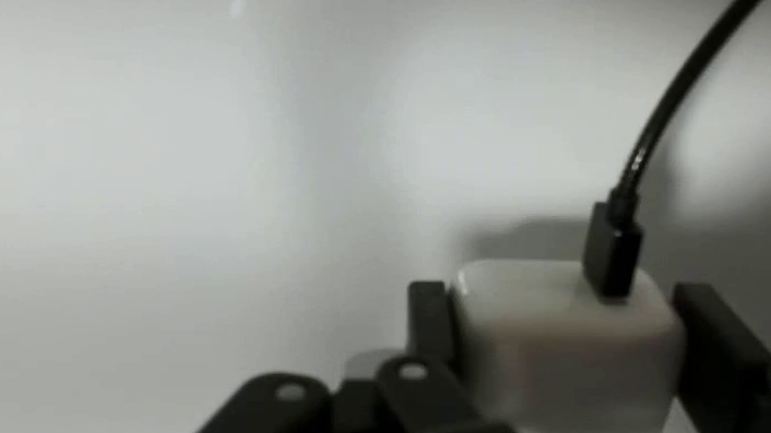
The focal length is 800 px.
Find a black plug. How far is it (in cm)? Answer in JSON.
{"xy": [613, 230], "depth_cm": 15.8}
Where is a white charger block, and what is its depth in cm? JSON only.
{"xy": [569, 356], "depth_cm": 15.4}
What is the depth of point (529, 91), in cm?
18.3
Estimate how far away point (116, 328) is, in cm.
20.8
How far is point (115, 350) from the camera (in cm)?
21.2
